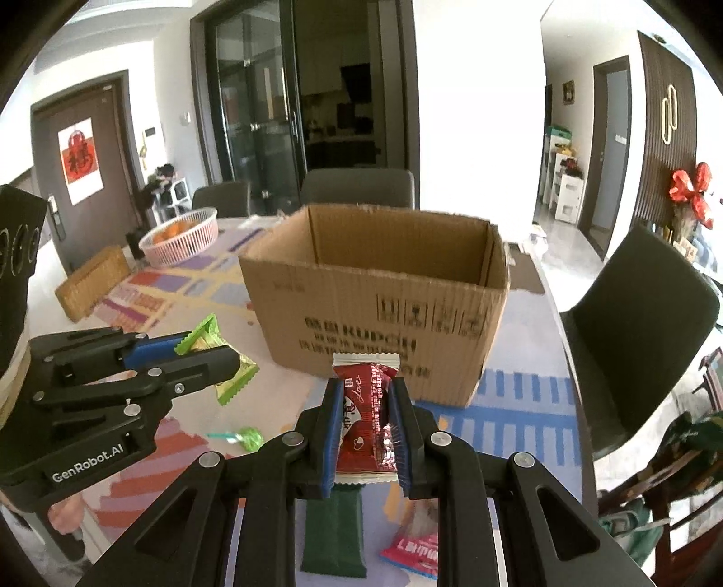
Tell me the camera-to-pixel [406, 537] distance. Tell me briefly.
16.2 centimeters or so.
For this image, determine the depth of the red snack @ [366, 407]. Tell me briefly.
It's roughly 10.8 centimeters from the lens.
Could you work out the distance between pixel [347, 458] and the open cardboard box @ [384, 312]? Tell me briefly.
About 12.6 centimeters apart.
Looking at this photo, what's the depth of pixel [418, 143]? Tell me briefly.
About 115.8 centimeters.
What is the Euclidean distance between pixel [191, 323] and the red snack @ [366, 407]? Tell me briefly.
approx 41.8 centimeters
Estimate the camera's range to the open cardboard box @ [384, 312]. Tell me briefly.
I'd say 21.2 centimeters.
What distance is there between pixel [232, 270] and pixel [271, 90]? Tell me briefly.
roughly 152.0 centimeters
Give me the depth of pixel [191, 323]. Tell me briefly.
40.4 centimeters or so.
